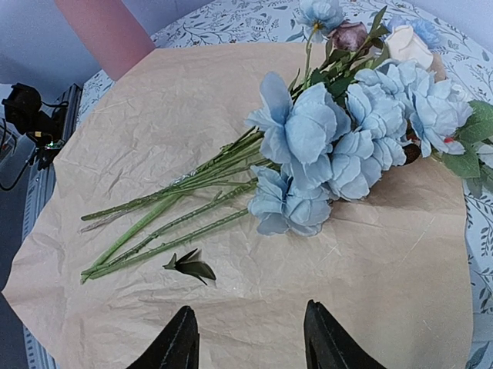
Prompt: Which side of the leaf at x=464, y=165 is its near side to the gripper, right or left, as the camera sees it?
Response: left

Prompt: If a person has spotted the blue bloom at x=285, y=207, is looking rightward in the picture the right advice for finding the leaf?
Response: yes

